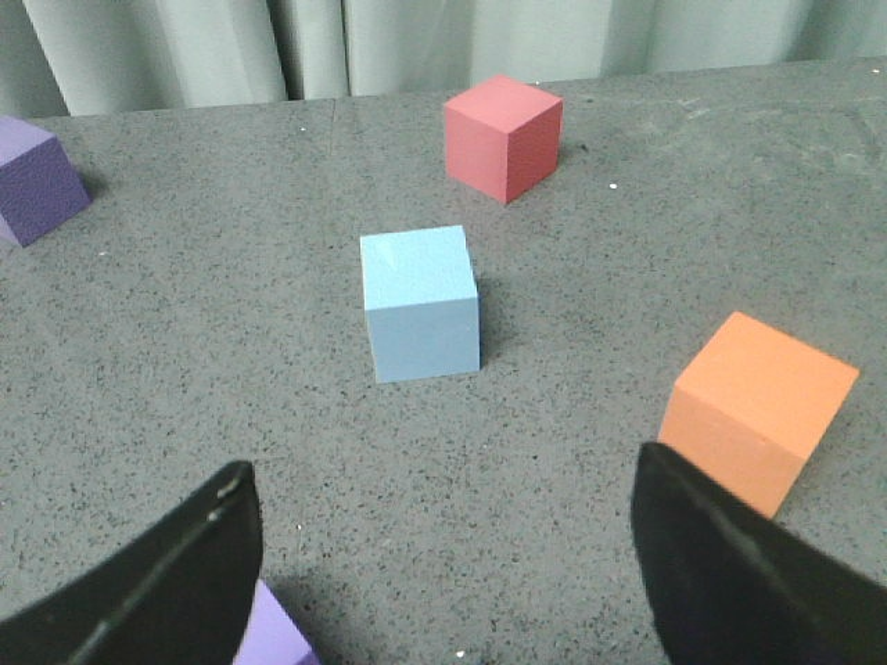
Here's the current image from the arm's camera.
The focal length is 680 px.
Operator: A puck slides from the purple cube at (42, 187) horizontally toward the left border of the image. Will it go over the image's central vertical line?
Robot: no
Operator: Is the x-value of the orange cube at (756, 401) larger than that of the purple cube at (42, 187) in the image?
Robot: yes
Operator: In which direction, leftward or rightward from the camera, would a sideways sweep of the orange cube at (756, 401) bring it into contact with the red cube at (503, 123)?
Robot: leftward
